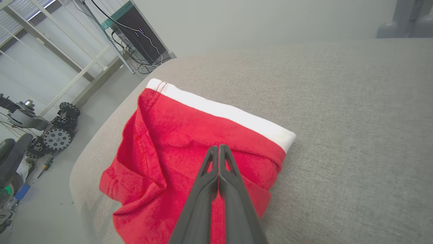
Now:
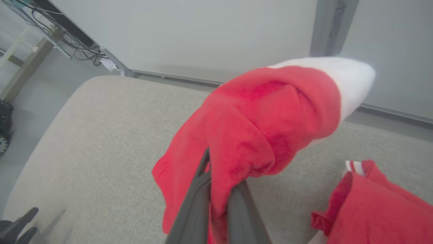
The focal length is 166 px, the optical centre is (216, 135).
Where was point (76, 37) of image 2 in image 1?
[142, 54]
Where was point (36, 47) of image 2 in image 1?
[106, 67]
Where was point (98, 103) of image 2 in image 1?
[179, 68]
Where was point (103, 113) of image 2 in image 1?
[184, 73]
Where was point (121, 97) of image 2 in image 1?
[201, 60]
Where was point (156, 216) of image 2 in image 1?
hidden
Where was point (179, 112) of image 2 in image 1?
[265, 56]
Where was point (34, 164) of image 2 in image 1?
[114, 119]
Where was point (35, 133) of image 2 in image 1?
[95, 132]
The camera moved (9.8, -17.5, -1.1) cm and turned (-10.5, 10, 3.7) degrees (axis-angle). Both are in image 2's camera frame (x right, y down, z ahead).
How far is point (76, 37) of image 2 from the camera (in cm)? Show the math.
Same point in image 1: (142, 54)
Lens distortion: too large to triangulate
Depth ≈ 113.7 cm
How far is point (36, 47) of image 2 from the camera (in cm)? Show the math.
Same point in image 1: (106, 67)
Lens distortion: too large to triangulate
Depth ≈ 153.1 cm
